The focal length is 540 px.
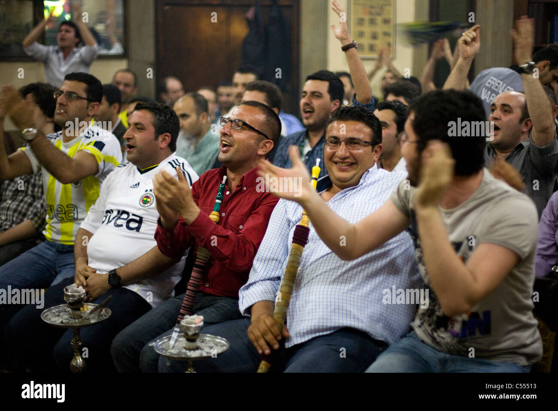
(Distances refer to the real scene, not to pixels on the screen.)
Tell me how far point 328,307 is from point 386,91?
6.95 feet

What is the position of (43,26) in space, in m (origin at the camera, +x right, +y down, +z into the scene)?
(-2.18, -1.66, 5.03)

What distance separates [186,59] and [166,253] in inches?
179

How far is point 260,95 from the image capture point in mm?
3467

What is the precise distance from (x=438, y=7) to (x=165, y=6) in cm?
294

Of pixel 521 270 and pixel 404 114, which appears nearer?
pixel 521 270

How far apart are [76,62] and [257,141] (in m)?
3.09

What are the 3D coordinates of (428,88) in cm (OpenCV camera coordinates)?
(119, -93, 430)

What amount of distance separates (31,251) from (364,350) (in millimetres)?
1920

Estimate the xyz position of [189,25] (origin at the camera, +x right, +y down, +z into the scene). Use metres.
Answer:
(-1.02, -2.03, 6.13)

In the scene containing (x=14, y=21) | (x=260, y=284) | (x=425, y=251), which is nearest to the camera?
(x=425, y=251)

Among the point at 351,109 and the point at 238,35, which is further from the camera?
the point at 238,35

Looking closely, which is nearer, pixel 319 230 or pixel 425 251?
pixel 425 251

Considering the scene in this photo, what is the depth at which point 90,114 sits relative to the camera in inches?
117

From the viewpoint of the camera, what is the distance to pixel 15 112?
98.6 inches

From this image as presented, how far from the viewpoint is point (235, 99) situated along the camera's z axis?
425cm

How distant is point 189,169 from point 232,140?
1.25 feet

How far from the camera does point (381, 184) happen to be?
195 centimetres

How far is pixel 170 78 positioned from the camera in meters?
5.61

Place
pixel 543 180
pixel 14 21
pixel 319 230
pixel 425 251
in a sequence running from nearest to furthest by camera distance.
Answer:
pixel 425 251
pixel 319 230
pixel 543 180
pixel 14 21

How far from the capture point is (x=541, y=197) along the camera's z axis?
2.32m

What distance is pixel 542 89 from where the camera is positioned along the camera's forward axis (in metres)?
2.25

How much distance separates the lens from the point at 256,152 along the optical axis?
2.26 m
